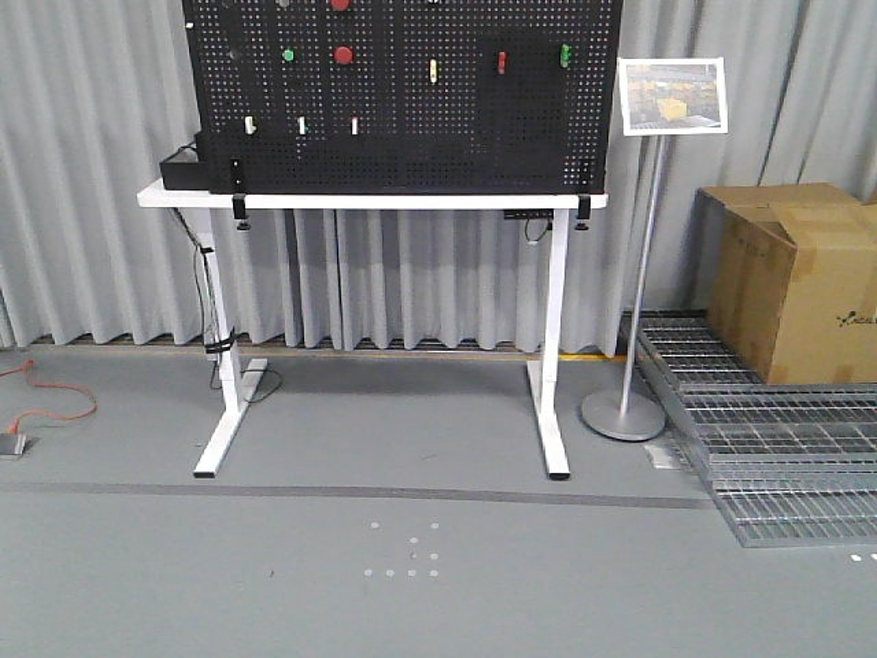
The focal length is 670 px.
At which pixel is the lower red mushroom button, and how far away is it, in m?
(343, 55), 1.543 m
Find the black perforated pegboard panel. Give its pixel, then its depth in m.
(313, 96), 1.577 m
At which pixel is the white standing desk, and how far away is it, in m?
(233, 377), 2.229 m
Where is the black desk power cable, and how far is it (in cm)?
(221, 339), 215.0 cm
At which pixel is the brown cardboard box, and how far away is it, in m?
(788, 272), 1.934 m
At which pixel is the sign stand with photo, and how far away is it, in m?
(659, 98), 1.839 m
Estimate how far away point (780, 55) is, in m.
2.21
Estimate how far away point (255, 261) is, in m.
2.55
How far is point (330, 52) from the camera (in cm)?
155.0
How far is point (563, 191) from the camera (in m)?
1.65
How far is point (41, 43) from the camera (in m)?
2.23
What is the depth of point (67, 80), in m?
2.35
